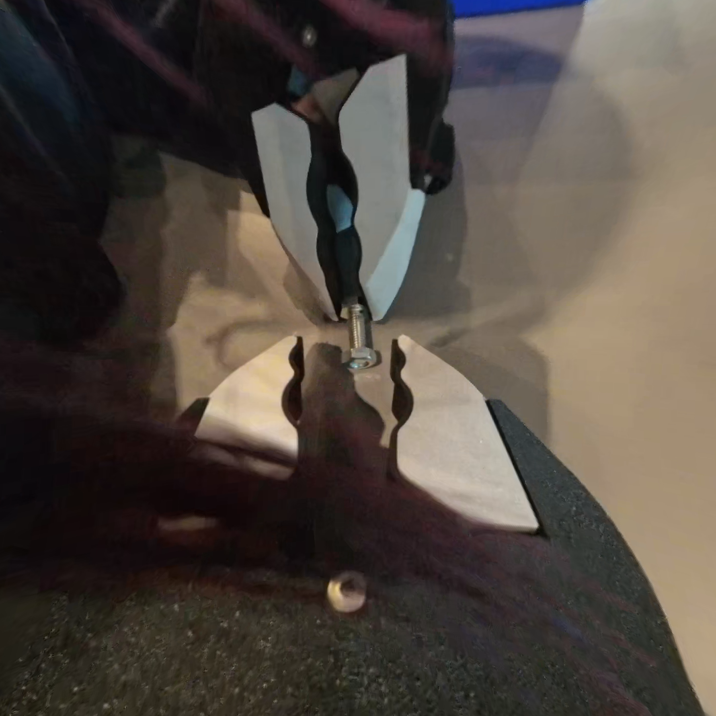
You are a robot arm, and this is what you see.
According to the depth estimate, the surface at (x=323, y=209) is 14.7 centimetres from the camera.
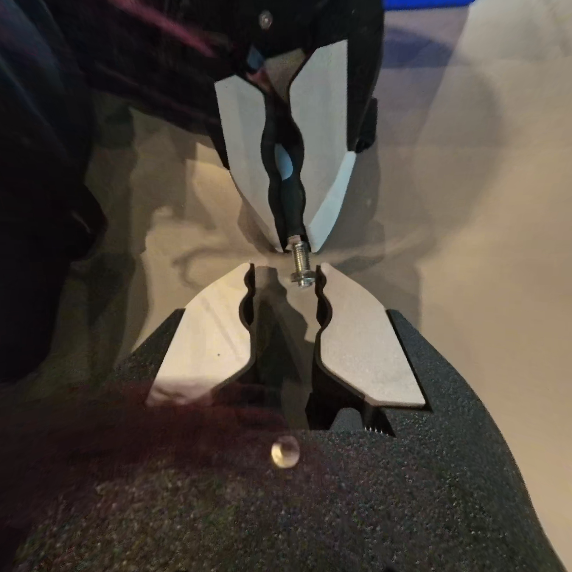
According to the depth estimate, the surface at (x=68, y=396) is 14.5 centimetres from the camera.
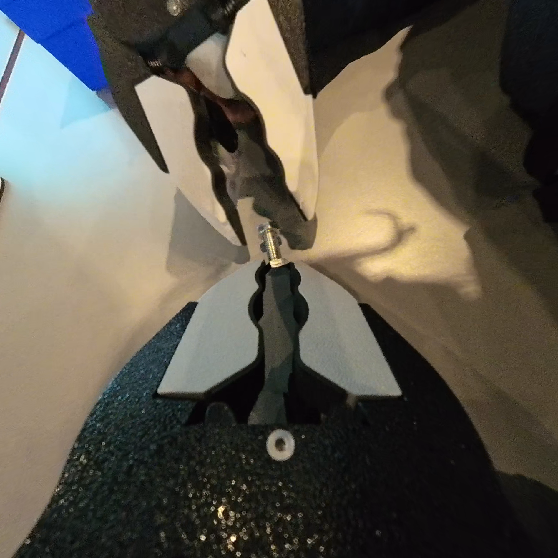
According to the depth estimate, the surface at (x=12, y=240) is 23.4 centimetres from the camera.
